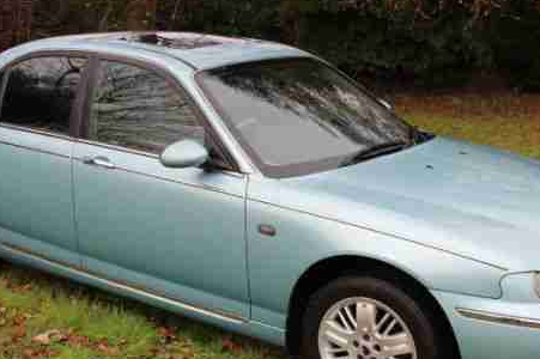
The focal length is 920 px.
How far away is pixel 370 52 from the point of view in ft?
51.0

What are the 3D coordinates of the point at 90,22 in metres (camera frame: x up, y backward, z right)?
(2.68, -15.67, -3.06)

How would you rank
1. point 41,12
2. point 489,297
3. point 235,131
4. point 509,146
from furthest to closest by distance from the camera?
point 41,12 → point 509,146 → point 235,131 → point 489,297

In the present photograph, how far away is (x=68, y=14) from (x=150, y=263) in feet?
37.2

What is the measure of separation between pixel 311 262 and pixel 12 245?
2308mm

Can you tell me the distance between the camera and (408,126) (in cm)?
578

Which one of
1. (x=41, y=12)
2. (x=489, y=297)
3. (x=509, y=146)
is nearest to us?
(x=489, y=297)

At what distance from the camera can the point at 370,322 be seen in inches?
169

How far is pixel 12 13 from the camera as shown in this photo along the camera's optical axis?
1479cm

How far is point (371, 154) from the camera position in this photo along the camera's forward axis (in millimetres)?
5022

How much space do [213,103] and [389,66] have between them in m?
11.1

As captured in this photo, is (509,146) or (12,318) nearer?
(12,318)

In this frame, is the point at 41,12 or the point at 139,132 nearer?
the point at 139,132

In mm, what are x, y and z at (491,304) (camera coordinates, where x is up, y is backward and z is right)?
(-541, -3965, 958)

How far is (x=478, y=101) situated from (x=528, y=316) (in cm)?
1251

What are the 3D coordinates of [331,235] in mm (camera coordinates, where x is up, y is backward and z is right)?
(-260, -4294, 286)

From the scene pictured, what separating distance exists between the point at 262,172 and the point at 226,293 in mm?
664

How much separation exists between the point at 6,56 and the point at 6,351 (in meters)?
1.97

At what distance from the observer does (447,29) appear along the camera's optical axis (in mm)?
15152

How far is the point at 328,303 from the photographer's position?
14.4ft

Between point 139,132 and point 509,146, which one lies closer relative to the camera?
point 139,132

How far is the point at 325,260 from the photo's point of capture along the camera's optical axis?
4.36 m

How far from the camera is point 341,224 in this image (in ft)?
14.0
